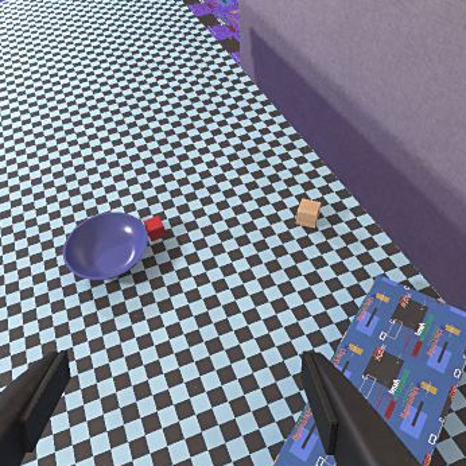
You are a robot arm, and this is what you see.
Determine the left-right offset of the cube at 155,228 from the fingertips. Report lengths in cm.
Roughly 5.7cm to the left.

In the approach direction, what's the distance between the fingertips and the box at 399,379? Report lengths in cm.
About 17.2cm.

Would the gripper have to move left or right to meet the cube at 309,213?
Hmm, right.

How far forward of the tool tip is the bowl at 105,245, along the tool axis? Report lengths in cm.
35.8cm forward.

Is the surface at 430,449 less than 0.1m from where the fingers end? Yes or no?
no

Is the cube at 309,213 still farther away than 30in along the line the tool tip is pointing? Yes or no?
no

